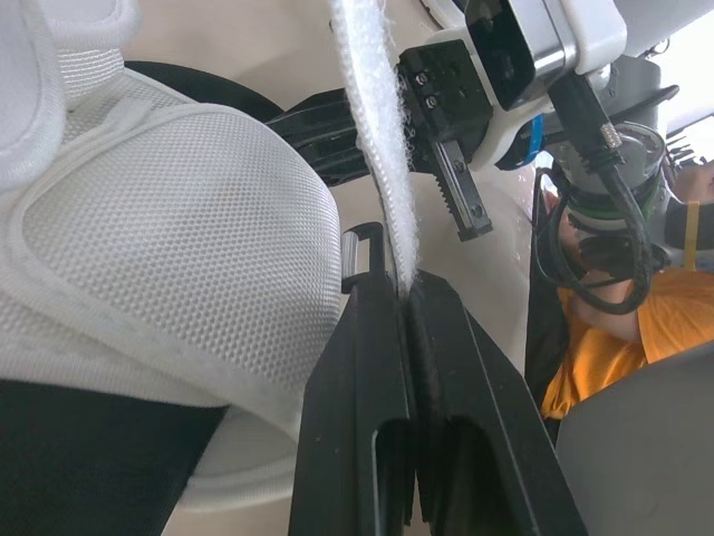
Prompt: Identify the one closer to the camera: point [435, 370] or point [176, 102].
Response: point [435, 370]

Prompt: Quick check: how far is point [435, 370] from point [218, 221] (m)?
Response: 0.062

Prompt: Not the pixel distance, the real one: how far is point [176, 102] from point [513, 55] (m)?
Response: 0.105

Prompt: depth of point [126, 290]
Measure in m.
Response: 0.080

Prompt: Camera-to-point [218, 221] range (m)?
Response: 0.099

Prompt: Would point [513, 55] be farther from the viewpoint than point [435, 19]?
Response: No

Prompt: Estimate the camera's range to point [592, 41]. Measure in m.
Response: 0.131

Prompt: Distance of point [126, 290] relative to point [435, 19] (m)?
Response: 0.454

